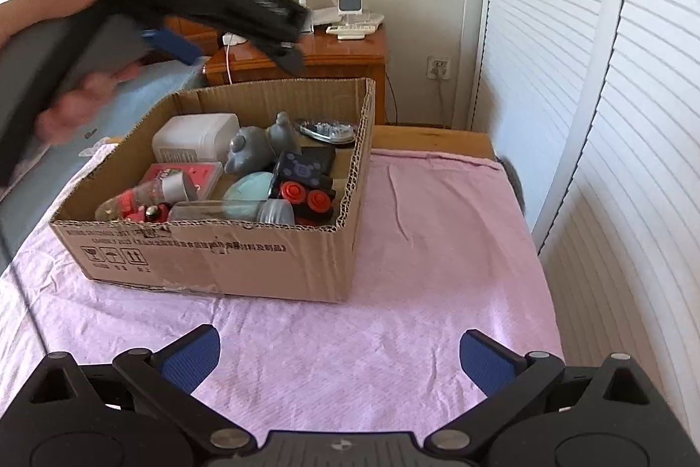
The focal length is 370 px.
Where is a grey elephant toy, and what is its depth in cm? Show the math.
Location: (252, 146)
Endpoints: (228, 158), (295, 131)
Size in pixels = sqrt((295 - 228)^2 + (158 - 131)^2) = 72 px
Real size ≈ 6.6 cm
Depth = focal length * real size / size in pixels = 370 * 6.6 / 72 = 33.9 cm
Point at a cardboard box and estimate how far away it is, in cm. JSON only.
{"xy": [213, 251], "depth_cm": 23.6}
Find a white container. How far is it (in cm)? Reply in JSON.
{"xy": [193, 135], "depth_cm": 35.3}
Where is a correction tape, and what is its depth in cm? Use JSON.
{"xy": [326, 130], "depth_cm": 39.5}
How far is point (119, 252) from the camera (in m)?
0.25
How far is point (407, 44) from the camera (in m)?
1.13
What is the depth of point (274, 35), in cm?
16.3
